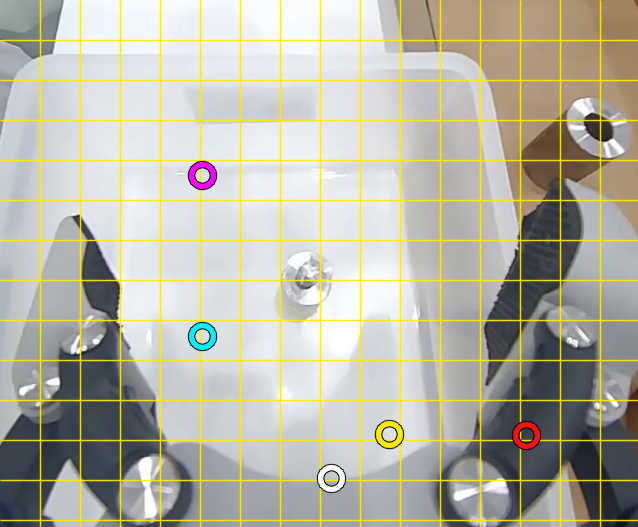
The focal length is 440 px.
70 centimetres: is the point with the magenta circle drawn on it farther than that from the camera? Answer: No
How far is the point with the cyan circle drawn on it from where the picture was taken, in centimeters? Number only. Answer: 24.6
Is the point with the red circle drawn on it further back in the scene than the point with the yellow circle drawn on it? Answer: No
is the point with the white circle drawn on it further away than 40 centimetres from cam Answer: No
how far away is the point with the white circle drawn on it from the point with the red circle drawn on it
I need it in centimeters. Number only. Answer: 18.4
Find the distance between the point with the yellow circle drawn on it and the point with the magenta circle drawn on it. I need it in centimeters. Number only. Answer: 17.8
